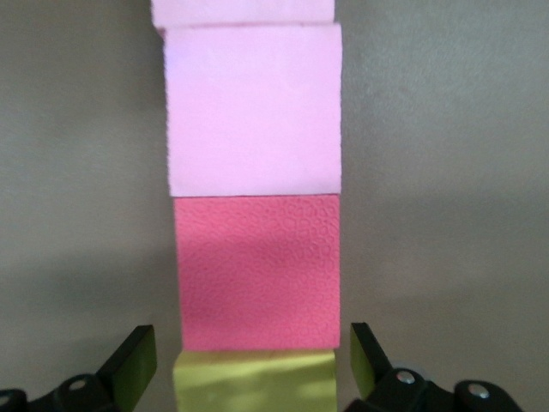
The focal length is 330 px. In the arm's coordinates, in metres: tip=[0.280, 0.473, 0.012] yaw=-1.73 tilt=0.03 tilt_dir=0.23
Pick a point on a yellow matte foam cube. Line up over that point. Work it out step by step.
Yellow matte foam cube: pixel (254, 380)
Where the gripper would land: (254, 328)
Gap right in the picture ~ 0.002 m
Gap up in the picture ~ -0.005 m
Picture right, in the arm's axes = (cos(yaw), sin(yaw)) = (cos(-1.73), sin(-1.73)) = (-0.159, -0.987)
Picture up, in the arm's axes = (-sin(yaw), cos(yaw)) = (0.987, -0.159)
Move = gap right * picture right + gap up * picture up = 0.002 * (-0.159, -0.987) + (-0.005) * (0.987, -0.159) = (-0.005, -0.001) m
Target = tip + move = (0.280, 0.473) + (-0.005, -0.001) = (0.275, 0.472) m
Distance to move = sqrt((-0.005)**2 + (-0.001)**2) = 0.005 m
Lined up before moving (within 0.02 m)? 0.005 < 0.02, so yes
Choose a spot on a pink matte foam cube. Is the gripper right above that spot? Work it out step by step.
Pink matte foam cube: pixel (254, 109)
Where the gripper would land: (254, 328)
Gap right in the picture ~ 0.004 m
Gap up in the picture ~ 0.099 m
Picture right, in the arm's axes = (cos(yaw), sin(yaw)) = (cos(-1.73), sin(-1.73)) = (-0.159, -0.987)
Picture up, in the arm's axes = (-sin(yaw), cos(yaw)) = (0.987, -0.159)
Move = gap right * picture right + gap up * picture up = 0.004 * (-0.159, -0.987) + 0.099 * (0.987, -0.159) = (0.097, -0.020) m
Target = tip + move = (0.280, 0.473) + (0.097, -0.020) = (0.377, 0.453) m
Distance to move = sqrt(0.097**2 + (-0.020)**2) = 0.099 m
Lined up (within 0.02 m)? 0.099 >= 0.02, so no
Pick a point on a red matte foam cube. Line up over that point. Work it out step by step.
Red matte foam cube: pixel (261, 271)
Where the gripper would land: (254, 328)
Gap right in the picture ~ 0.005 m
Gap up in the picture ~ 0.038 m
Picture right, in the arm's axes = (cos(yaw), sin(yaw)) = (cos(-1.73), sin(-1.73)) = (-0.159, -0.987)
Picture up, in the arm's axes = (-sin(yaw), cos(yaw)) = (0.987, -0.159)
Move = gap right * picture right + gap up * picture up = 0.005 * (-0.159, -0.987) + 0.038 * (0.987, -0.159) = (0.037, -0.011) m
Target = tip + move = (0.280, 0.473) + (0.037, -0.011) = (0.317, 0.462) m
Distance to move = sqrt(0.037**2 + (-0.011)**2) = 0.039 m
Lined up before moving (within 0.02 m)? 0.039 >= 0.02, so no
